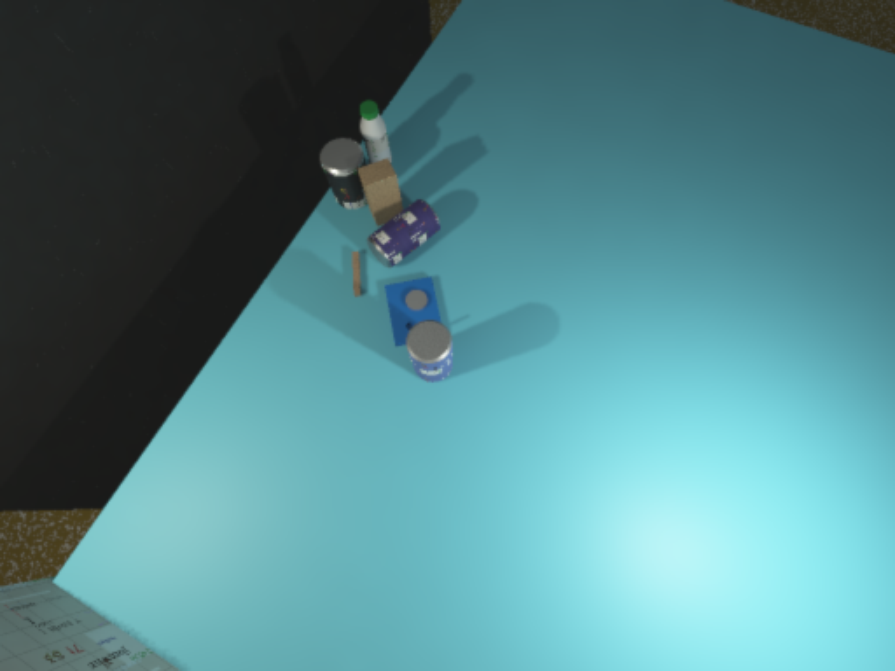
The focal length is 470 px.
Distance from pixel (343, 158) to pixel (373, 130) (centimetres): 8.1
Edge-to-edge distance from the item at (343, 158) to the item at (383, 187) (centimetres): 1.3
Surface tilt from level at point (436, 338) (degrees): 0
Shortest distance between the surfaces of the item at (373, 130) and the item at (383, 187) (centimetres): 7.8
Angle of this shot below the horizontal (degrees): 71
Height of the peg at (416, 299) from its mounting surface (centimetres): 0.7
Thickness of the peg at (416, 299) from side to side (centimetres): 3.7
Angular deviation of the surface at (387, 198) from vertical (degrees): 0
